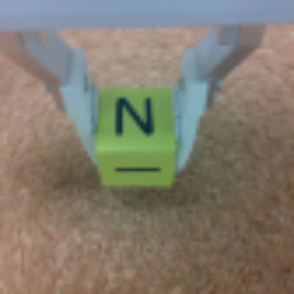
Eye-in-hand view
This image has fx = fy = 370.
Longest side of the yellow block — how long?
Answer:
4.7 cm
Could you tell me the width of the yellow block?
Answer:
3.3 cm
